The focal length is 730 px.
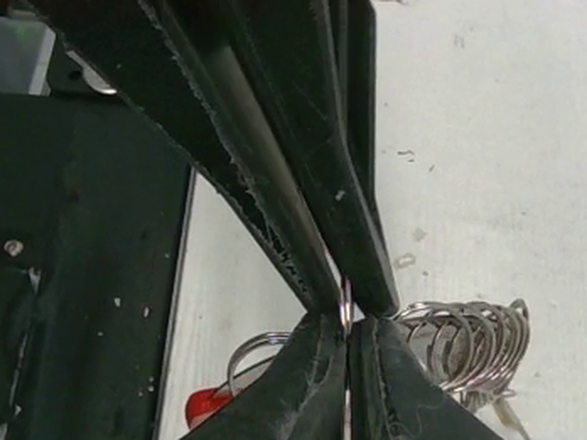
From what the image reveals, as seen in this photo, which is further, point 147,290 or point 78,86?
point 78,86

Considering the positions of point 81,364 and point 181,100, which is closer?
point 181,100

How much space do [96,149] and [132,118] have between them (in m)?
0.03

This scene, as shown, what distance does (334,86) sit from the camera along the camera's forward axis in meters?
0.13

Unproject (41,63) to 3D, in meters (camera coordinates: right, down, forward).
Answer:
(-0.136, -0.085, 0.415)

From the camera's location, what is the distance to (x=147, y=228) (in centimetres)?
37.1

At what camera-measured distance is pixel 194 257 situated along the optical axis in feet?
1.20

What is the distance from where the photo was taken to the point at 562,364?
1.114ft

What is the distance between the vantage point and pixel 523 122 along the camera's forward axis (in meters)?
0.40

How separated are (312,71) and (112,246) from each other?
260mm

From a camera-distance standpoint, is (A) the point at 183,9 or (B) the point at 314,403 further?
(A) the point at 183,9

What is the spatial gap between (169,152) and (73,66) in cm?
7.3

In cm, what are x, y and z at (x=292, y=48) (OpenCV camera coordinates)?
(0.0, -2.9, 12.5)

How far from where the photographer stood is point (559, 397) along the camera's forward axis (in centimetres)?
33.3

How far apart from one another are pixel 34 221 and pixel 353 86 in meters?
0.25

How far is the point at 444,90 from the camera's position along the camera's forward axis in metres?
0.41

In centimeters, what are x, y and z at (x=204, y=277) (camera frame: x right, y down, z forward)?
(-4.2, 2.8, 36.0)

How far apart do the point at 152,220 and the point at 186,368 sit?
0.08 metres

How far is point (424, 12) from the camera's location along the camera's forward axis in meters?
0.43

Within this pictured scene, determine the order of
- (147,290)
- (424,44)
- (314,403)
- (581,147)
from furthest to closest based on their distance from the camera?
(424,44), (581,147), (147,290), (314,403)

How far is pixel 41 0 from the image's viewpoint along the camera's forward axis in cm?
11.9

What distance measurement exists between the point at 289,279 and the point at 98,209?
9.68 inches

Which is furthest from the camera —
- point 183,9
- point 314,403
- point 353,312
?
point 353,312
